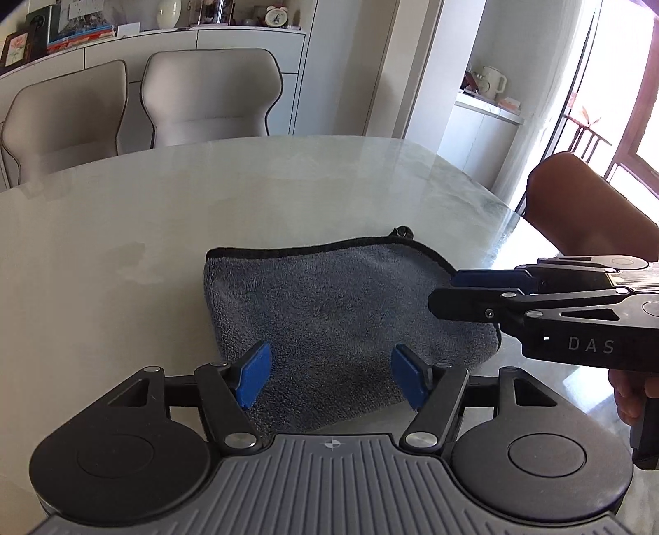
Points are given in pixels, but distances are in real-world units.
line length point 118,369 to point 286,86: 1232 mm
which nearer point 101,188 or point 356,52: point 101,188
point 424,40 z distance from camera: 900 mm
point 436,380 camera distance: 93 mm
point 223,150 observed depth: 401 mm
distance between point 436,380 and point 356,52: 1400 mm
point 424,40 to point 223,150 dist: 1061 mm
